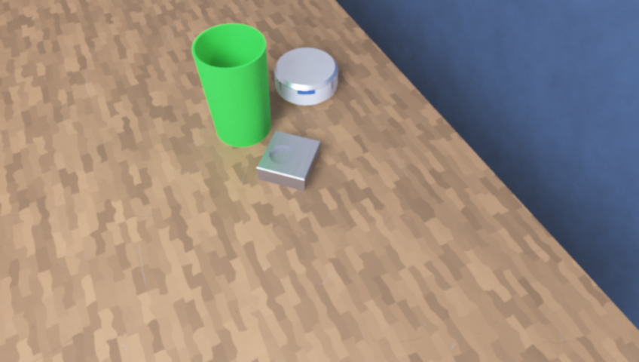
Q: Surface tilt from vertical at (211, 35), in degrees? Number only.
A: 2
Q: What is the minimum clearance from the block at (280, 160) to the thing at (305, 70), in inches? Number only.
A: 2.7
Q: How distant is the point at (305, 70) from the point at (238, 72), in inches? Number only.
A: 5.9
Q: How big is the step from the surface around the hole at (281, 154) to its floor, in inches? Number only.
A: 0.2
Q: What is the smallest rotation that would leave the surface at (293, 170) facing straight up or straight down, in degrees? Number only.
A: 0
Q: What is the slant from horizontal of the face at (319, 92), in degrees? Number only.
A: 89
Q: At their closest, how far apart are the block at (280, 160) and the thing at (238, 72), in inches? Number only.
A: 0.6
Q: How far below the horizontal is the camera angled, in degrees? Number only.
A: 53
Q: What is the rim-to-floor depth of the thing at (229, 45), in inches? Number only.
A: 4.6
